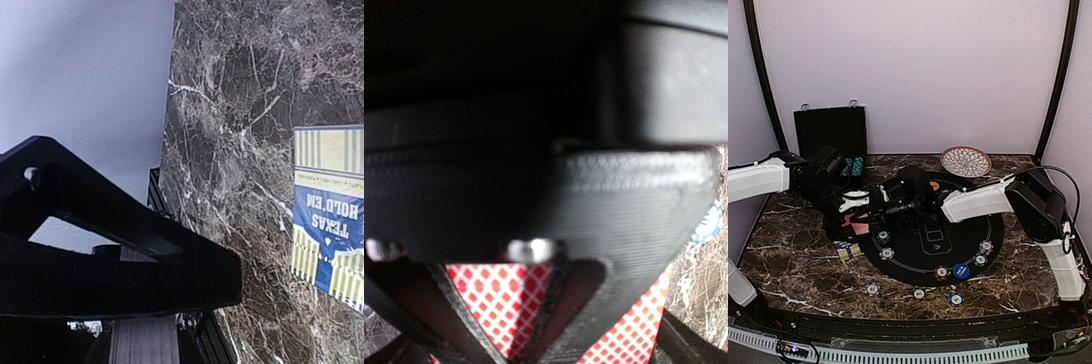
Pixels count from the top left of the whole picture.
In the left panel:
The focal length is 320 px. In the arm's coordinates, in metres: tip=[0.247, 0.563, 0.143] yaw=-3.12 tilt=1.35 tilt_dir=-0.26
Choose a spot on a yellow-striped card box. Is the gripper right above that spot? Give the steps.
Yellow-striped card box: at (345, 215)
Spot straight below the gripper: (144, 342)
Gap right in the picture ≈ -0.021 m, ignoring height (the point only appears right of the landing spot because of the viewpoint)
Gap up in the picture ≈ 0.028 m
Picture right, in the arm's axes = (cos(yaw), sin(yaw)) = (cos(-3.12), sin(-3.12)) = (-1.000, -0.022)
Picture up, in the arm's axes = (-sin(yaw), cos(yaw)) = (0.022, -1.000)
Move = gap right × picture right + gap up × picture up = -0.021 × (-1.000, -0.022) + 0.028 × (0.022, -1.000) = (0.022, -0.028) m
Target = tip + move = (0.247, 0.563) + (0.022, -0.028) = (0.269, 0.535) m
Length of the move = √(0.022² + (-0.028)²) = 0.036 m
Lined up (within 0.02 m)? 0.036 ≥ 0.02, so no
